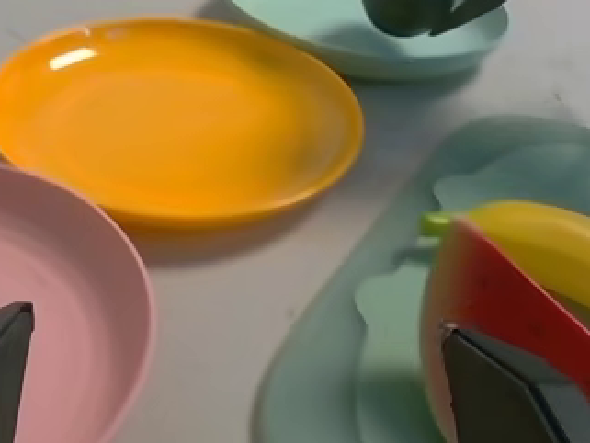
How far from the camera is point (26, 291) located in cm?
26.8

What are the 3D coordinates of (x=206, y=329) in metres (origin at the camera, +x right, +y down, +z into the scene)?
(-0.034, 0.041, 0.273)

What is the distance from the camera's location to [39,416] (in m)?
0.226

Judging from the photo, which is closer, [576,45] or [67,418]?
[67,418]

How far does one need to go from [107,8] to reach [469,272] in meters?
0.355

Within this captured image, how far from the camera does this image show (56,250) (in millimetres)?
282

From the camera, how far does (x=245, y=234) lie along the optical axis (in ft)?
1.058

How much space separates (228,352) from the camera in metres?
0.266

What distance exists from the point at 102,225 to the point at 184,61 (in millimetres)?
182

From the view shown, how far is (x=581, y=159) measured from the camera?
41.1cm

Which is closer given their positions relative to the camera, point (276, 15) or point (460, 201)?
point (460, 201)

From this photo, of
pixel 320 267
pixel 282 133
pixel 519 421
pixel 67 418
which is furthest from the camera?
pixel 282 133

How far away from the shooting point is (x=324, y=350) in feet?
0.889

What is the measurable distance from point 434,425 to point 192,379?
8.4 cm

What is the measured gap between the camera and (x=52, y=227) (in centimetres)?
28.5

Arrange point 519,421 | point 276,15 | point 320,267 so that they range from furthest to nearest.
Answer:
point 276,15
point 320,267
point 519,421

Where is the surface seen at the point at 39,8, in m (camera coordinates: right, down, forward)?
(-0.171, -0.144, 0.484)

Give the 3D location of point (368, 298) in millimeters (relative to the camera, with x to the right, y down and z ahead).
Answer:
(28, 31, 295)

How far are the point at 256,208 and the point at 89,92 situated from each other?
143 millimetres

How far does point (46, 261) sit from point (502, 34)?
333 mm

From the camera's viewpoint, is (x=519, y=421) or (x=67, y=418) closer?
(x=519, y=421)

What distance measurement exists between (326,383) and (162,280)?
0.081m

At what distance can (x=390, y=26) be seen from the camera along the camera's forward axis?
46.5 cm
